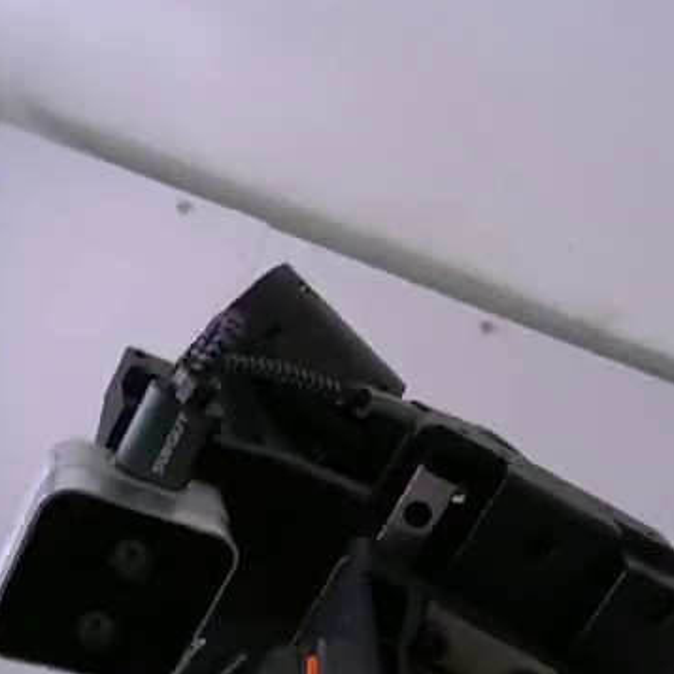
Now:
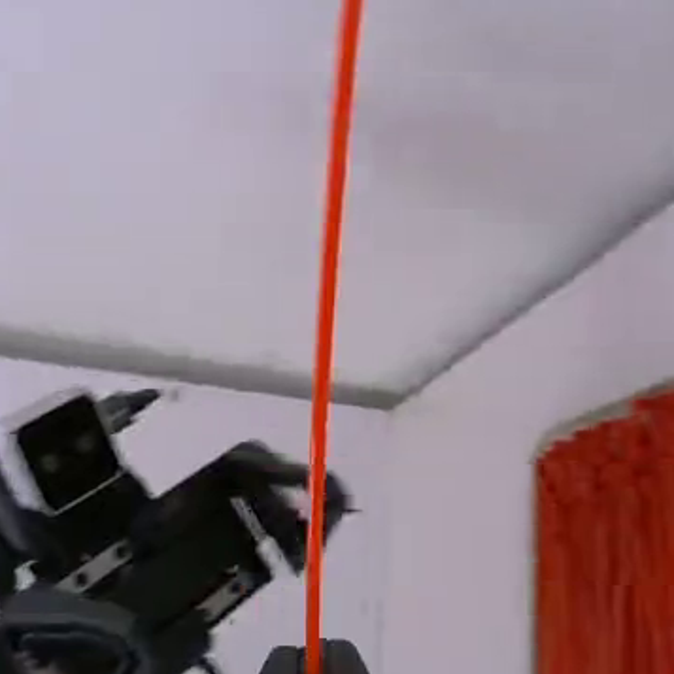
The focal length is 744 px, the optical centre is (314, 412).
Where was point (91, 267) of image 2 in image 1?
[458, 171]
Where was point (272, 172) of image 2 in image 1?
out of view
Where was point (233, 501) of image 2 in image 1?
moved
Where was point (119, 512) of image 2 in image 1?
moved
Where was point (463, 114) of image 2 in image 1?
out of view
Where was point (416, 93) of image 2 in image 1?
out of view
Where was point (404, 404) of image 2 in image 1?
out of view
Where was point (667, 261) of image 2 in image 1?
out of view
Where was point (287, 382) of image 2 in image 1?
[610, 341]
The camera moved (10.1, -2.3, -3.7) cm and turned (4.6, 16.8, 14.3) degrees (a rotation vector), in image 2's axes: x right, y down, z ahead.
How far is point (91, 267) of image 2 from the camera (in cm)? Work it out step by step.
Same point in image 1: (458, 171)
Lens distortion: small
With the camera's turn undone = (458, 171) rotated by (-4.6, -16.8, -14.3) degrees = (184, 235)
Shift in x = 184 - 91 = 93 px
Pixels from centre = 184 - 314 = -130 px
Depth = (focal length · move right - pixels from centre · move ahead) / shift = (744 · 10.1 - (-130) · (-3.7)) / 93 = (7514.4 - 481) / 93 = 7033.4 / 93 = 75.6 cm
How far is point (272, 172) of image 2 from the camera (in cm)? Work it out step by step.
Same point in image 1: out of view, so can't triangulate
Depth ≈ 57.5 cm
